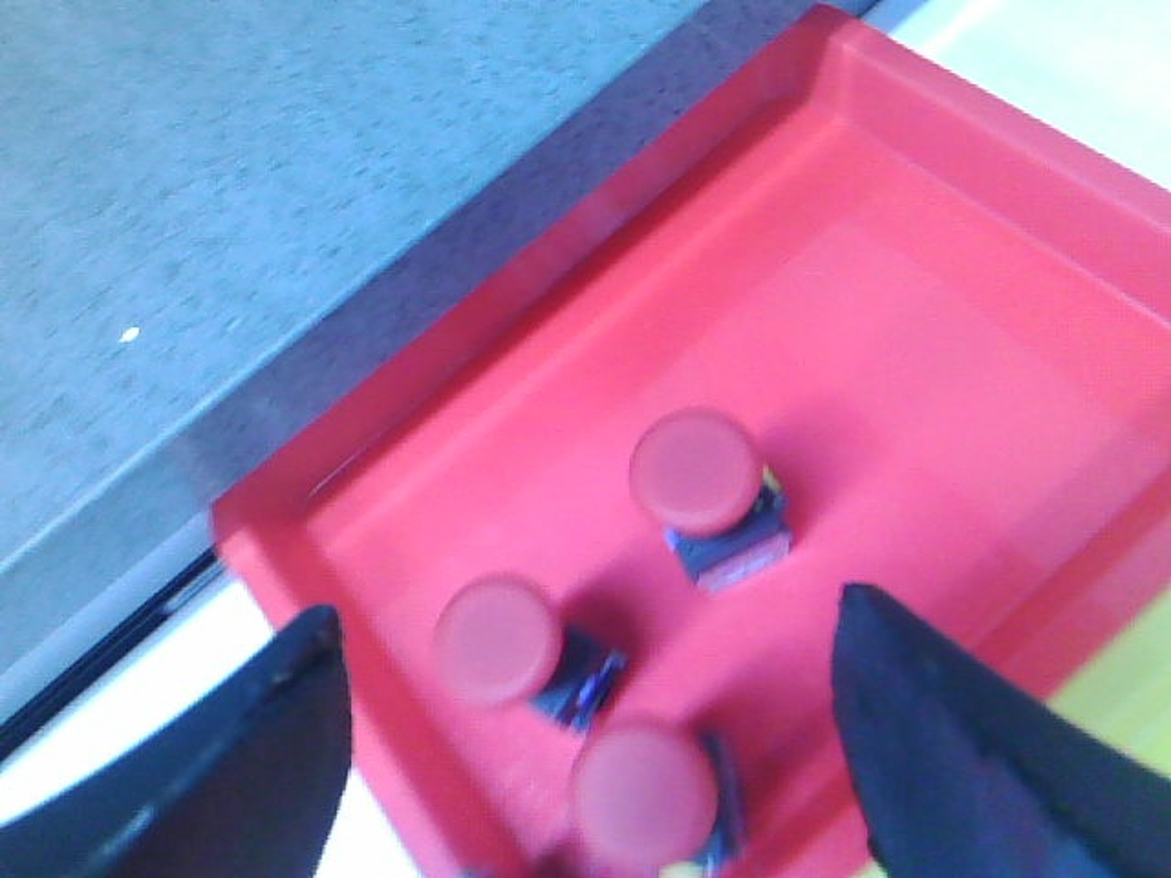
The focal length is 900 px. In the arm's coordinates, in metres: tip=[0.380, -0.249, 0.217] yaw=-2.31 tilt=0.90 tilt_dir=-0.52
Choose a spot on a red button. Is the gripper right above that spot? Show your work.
Red button: pixel (698, 465)
Going straight down, the gripper lands at: (777, 819)
Error right in the image ≈ -0.002 m
Error up in the image ≈ 0.084 m
Image right, in the arm's axes = (cos(yaw), sin(yaw)) = (cos(-2.31), sin(-2.31)) = (-0.674, -0.739)
Image up, in the arm's axes = (-sin(yaw), cos(yaw)) = (0.739, -0.674)
Move = error right × image right + error up × image up = -0.002 × (-0.674, -0.739) + 0.084 × (0.739, -0.674) = (0.063, -0.055) m
Target = tip + move = (0.380, -0.249) + (0.063, -0.055) = (0.443, -0.304) m
Distance to move = √(0.063² + (-0.055)²) = 0.084 m
Lined up (within 0.02 m)? 0.084 ≥ 0.02, so no
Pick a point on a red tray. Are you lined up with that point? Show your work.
Red tray: pixel (884, 269)
Going straight down, the gripper lands at: (777, 819)
Error right in the image ≈ 0.065 m
Error up in the image ≈ 0.188 m
Image right, in the arm's axes = (cos(yaw), sin(yaw)) = (cos(-2.31), sin(-2.31)) = (-0.674, -0.739)
Image up, in the arm's axes = (-sin(yaw), cos(yaw)) = (0.739, -0.674)
Move = error right × image right + error up × image up = 0.065 × (-0.674, -0.739) + 0.188 × (0.739, -0.674) = (0.095, -0.175) m
Target = tip + move = (0.380, -0.249) + (0.095, -0.175) = (0.475, -0.424) m
Distance to move = √(0.095² + (-0.175)²) = 0.199 m
Lined up (within 0.02 m)? 0.199 ≥ 0.02, so no
